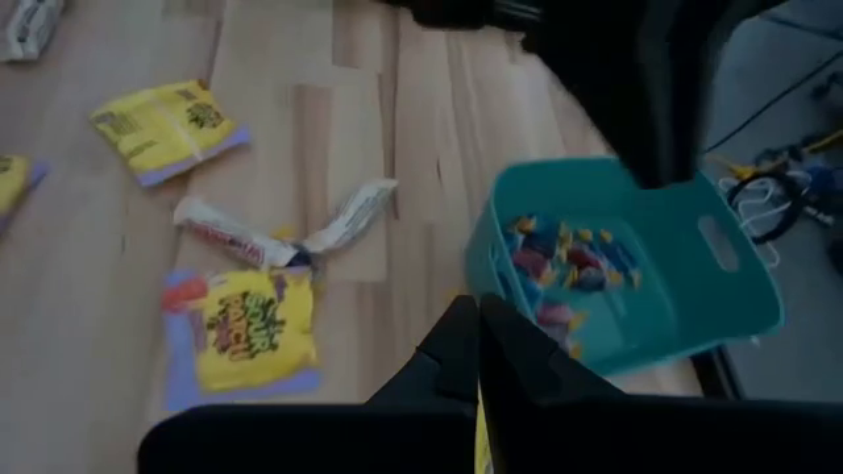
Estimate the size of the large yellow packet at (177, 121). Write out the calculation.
Actual size ≈ 7.2 cm
Endpoints: (117, 151), (216, 103)
Apparent size = √((216 − 117)² + (151 − 103)²) = 110 px
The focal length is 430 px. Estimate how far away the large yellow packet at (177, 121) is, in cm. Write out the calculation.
Distance from the camera = focal length × actual size / apparent size = 430 × 7.2 / 110 = 28.1 cm
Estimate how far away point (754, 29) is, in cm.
267.6
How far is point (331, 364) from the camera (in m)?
0.266
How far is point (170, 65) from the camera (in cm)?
33.0
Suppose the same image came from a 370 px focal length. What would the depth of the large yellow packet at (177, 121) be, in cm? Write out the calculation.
Distance from the camera = focal length × actual size / apparent size = 370 × 7.2 / 110 = 24.2 cm
